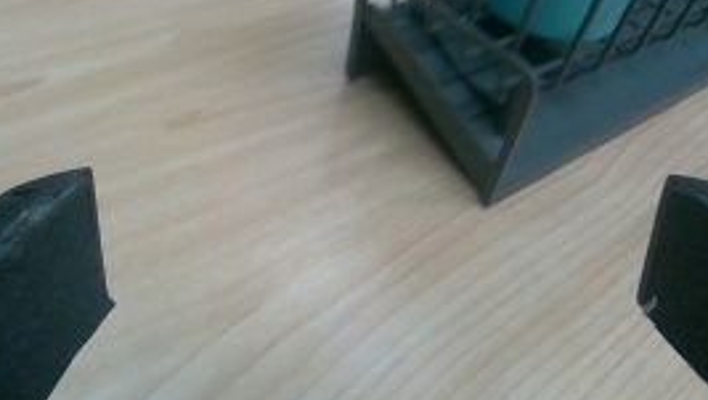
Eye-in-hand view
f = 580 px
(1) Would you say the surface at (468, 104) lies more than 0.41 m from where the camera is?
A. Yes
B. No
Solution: B
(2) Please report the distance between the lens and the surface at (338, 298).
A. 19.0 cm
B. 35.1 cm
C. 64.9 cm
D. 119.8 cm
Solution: A
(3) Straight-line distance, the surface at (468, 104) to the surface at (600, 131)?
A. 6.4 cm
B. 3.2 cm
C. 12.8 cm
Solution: A
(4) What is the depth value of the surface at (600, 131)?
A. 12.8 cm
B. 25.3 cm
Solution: B
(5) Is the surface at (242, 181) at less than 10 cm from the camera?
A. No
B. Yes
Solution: A
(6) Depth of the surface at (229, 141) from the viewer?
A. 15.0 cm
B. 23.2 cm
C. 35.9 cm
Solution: B
